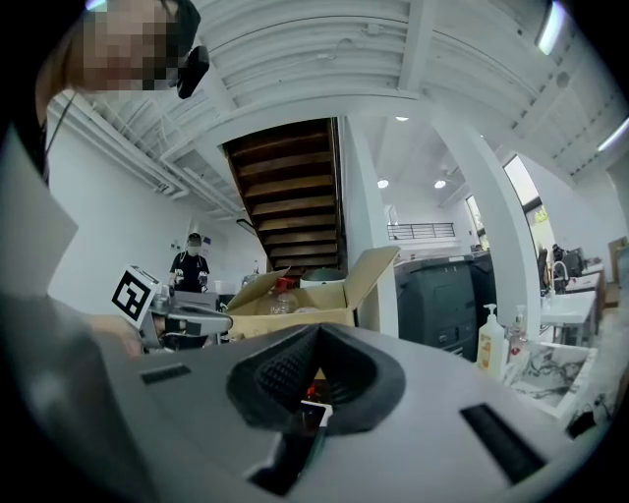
Q1. Point [193, 222] is how far from the camera? Round it.
A1. 2.2 meters.

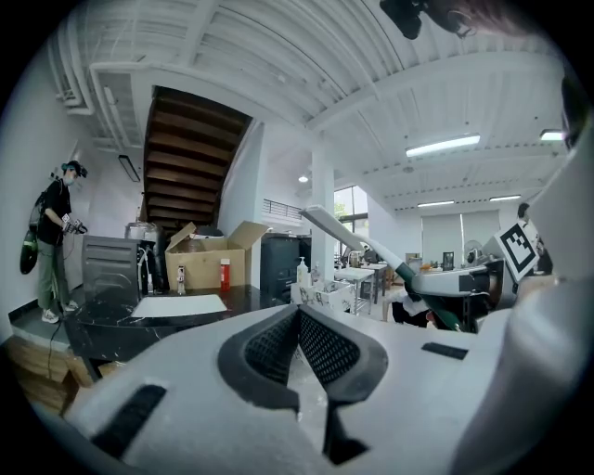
Q2. Point [246, 248] is how far from the camera? Round it.
A2. 1.0 meters.

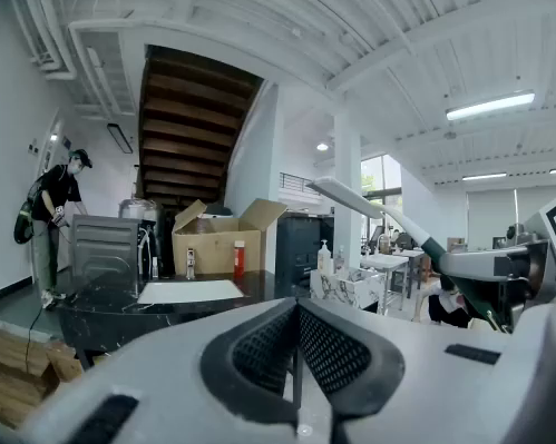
Q3. Point [210, 154] is how far from the camera? Round it.
A3. 2.3 meters.

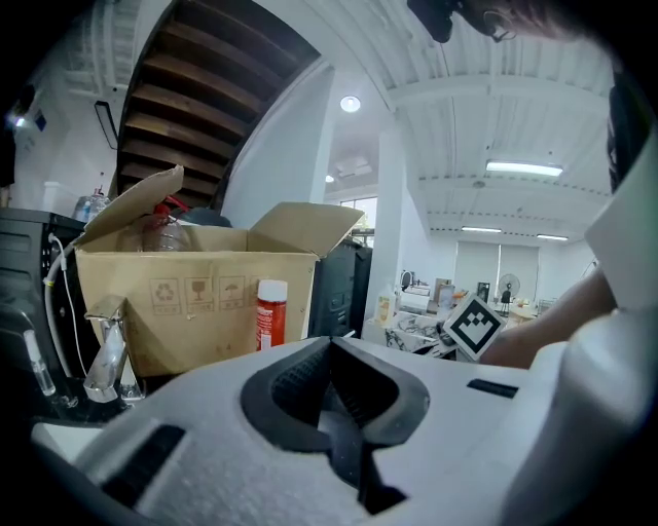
Q4. Point [470, 251] is how far from the camera? Round it.
A4. 4.4 meters.

